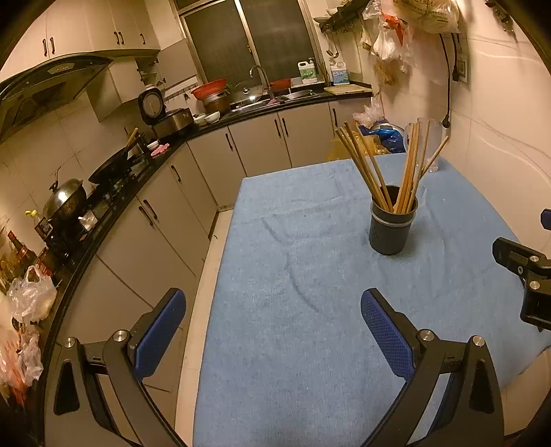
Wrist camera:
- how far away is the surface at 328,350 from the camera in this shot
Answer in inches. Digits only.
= 10.0
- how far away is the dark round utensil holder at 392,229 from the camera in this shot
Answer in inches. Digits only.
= 11.9
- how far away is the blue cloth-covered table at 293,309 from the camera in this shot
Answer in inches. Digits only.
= 12.5
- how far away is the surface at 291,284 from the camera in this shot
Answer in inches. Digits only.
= 13.9
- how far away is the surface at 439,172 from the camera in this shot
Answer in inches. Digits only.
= 18.5
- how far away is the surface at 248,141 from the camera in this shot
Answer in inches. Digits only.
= 56.9
